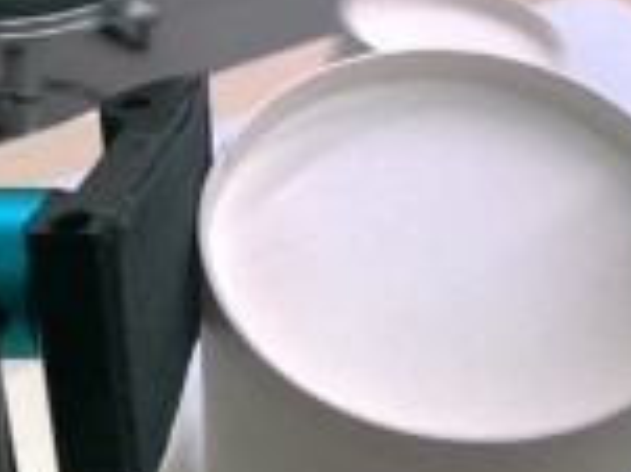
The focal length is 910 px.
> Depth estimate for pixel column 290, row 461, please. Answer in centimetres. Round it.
8cm
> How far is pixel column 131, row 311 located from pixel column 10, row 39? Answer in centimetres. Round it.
114cm
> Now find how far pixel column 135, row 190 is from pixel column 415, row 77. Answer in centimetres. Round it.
4cm
